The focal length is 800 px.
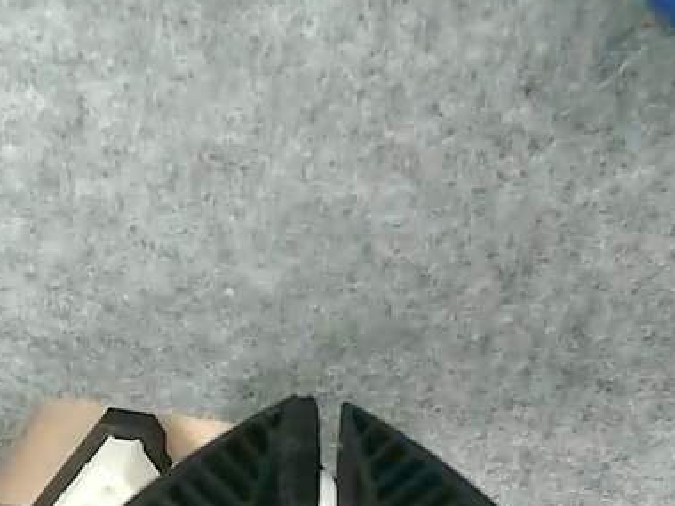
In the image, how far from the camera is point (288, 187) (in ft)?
0.619

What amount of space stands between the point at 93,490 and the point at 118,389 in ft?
0.096

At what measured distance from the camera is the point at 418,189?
7.29 inches

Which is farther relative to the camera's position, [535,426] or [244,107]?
[535,426]

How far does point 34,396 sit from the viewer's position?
0.229 metres

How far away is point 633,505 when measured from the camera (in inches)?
8.73

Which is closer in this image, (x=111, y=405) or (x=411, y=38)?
(x=411, y=38)

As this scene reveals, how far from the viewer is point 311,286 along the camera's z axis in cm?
20.0

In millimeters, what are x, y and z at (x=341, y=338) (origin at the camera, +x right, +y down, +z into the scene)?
(1, 22, 206)

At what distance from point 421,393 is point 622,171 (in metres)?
0.078

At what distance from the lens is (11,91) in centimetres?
18.5

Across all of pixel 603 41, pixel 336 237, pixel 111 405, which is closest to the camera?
pixel 603 41

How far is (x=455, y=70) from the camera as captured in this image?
6.73 inches

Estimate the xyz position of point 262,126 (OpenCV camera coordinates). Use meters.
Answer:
(-0.017, -0.028, 0.183)

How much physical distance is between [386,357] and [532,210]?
0.055 m

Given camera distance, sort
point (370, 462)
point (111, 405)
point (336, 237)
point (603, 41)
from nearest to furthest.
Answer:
1. point (370, 462)
2. point (603, 41)
3. point (336, 237)
4. point (111, 405)

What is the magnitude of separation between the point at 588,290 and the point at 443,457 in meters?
0.066

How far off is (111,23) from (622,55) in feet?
0.353

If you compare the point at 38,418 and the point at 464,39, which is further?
the point at 38,418

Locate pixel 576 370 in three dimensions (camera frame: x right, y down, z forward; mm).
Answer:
(62, 30, 204)

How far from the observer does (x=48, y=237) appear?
0.203m

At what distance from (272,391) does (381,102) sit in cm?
8.5

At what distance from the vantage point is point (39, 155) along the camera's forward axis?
0.631 ft
